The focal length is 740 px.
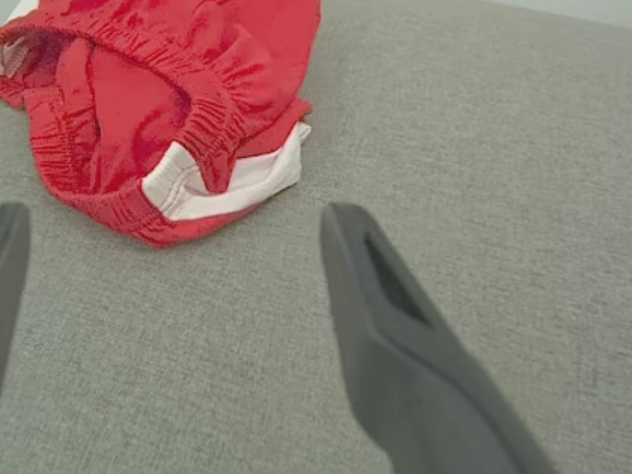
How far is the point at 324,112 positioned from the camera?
34.9 centimetres

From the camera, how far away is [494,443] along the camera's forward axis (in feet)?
0.246

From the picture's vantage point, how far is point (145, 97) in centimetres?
29.2

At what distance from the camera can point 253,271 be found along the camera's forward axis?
0.904 feet

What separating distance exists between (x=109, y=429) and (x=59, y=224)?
89 mm

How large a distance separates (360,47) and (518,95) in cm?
8.4

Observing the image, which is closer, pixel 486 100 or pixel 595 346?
pixel 595 346

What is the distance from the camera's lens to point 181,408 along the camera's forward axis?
0.240m

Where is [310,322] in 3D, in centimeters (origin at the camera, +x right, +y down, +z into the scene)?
(-0.3, 2.9, 26.4)

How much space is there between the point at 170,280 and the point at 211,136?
55 mm

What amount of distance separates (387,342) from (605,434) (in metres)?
0.194

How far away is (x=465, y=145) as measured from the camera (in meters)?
0.344

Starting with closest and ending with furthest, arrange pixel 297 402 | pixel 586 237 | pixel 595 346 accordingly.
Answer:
pixel 297 402, pixel 595 346, pixel 586 237

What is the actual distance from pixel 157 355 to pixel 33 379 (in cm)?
4.2

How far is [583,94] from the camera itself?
0.392 m

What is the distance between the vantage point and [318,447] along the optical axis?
0.783ft

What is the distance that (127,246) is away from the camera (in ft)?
0.907

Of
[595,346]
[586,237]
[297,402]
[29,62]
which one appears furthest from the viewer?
[29,62]

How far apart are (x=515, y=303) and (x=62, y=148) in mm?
181

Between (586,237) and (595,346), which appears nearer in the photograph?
(595,346)

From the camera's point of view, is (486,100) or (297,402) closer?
(297,402)

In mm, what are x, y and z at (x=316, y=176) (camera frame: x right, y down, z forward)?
(-1, -26, 314)

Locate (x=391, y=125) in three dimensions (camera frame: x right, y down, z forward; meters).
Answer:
(0.034, -0.052, 0.348)
